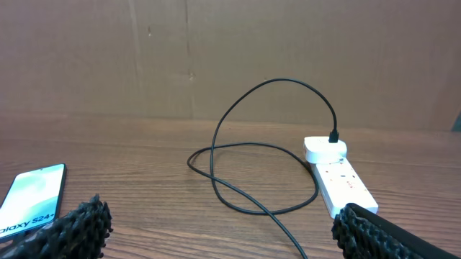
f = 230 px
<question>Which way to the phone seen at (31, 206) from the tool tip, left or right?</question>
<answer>Left</answer>
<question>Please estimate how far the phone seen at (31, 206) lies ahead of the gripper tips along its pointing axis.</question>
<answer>18.8cm</answer>
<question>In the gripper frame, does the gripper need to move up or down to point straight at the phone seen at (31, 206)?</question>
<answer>Down</answer>
